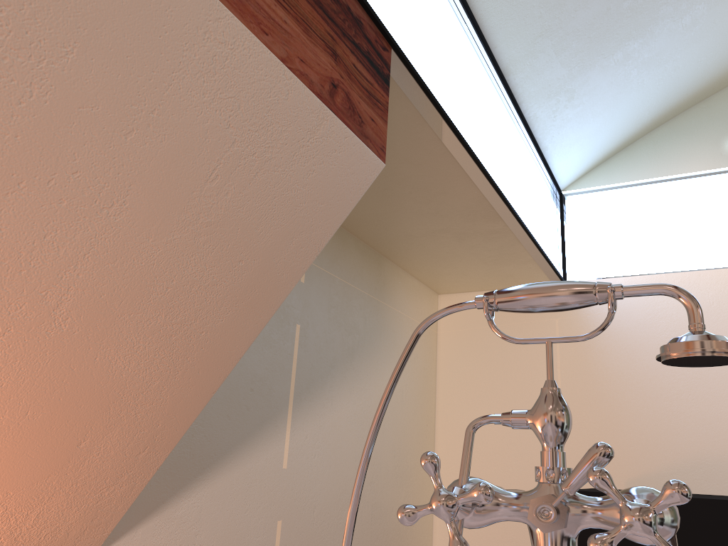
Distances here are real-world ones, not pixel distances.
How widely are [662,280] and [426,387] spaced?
1.46 meters

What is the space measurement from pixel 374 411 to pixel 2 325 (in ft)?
7.32

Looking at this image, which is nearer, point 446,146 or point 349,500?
point 446,146

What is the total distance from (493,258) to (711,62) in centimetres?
161

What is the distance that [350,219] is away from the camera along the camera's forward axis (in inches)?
115

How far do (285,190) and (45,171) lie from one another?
0.51 m

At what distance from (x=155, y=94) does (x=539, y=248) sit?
244 cm

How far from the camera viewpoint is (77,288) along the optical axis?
116 centimetres

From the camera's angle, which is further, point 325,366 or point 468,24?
point 325,366

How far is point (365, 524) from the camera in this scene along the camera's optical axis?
2995mm

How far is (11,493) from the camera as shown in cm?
133

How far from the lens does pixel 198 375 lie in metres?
1.53

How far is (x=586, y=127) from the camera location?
3.48 m

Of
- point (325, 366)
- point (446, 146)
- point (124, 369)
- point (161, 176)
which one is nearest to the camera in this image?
point (161, 176)

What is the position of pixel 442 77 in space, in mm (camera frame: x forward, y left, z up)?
(2211, -276, 776)

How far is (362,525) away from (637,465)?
149 cm

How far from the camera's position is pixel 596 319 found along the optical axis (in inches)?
142

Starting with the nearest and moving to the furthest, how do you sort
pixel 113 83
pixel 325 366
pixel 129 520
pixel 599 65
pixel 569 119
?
1. pixel 113 83
2. pixel 129 520
3. pixel 325 366
4. pixel 599 65
5. pixel 569 119

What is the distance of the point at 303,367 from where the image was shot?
2.61 metres

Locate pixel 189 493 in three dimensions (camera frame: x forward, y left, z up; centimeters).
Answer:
(199, 55, -61)

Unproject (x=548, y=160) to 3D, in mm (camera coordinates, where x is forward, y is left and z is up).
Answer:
(3580, -1048, 784)

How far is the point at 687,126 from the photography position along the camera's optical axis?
3717 mm

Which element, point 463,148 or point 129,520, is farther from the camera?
point 463,148
